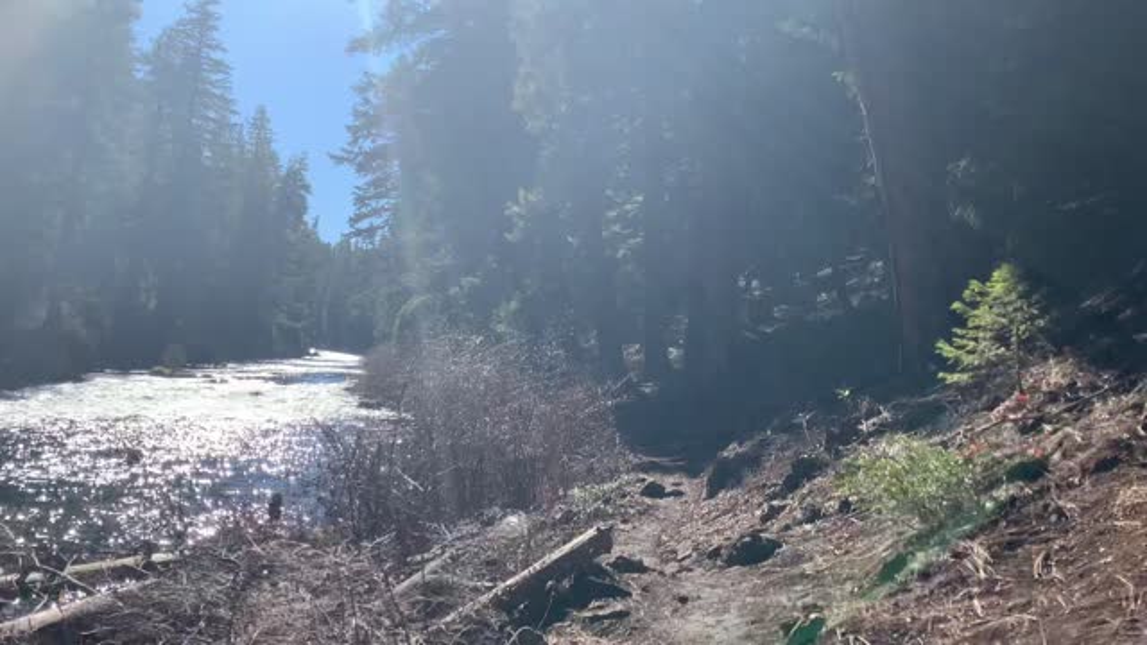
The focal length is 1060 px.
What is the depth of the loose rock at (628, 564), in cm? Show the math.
Edges: (607, 565), (648, 566)
Actual size ≈ 29.7 cm
Apparent size = √((648 − 607)² + (566 − 565)²) = 41 px
Distance = focal length × actual size / apparent size = 1060 × 29.7 / 41 = 767.9 cm
